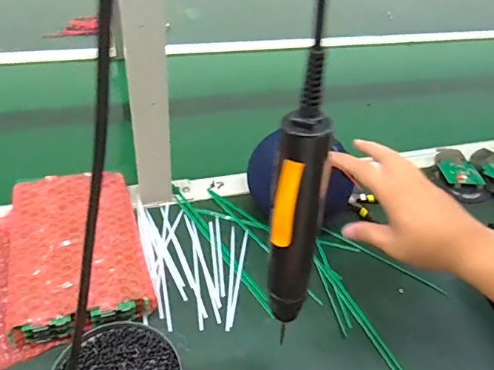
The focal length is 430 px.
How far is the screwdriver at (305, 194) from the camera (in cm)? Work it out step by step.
Edges: (316, 48), (281, 341)
True size across the view ≈ 19.3 cm
Size in pixels = √((316 - 281)² + (341 - 48)²) = 295 px
Distance from the camera = focal length · true size / size in pixels = 430 · 19.3 / 295 = 28.1 cm
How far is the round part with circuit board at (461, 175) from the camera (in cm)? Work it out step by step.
Edges: (436, 150), (484, 199)
True size across the view ≈ 10.6 cm
Size in pixels = √((484 - 436)² + (199 - 150)²) = 69 px
Distance from the camera = focal length · true size / size in pixels = 430 · 10.6 / 69 = 66.1 cm
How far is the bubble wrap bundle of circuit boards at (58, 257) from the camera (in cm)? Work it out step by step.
Edges: (62, 175), (62, 337)
True size across the view ≈ 18.1 cm
Size in pixels = 337 - 175 = 162 px
Distance from the camera = focal length · true size / size in pixels = 430 · 18.1 / 162 = 48.0 cm
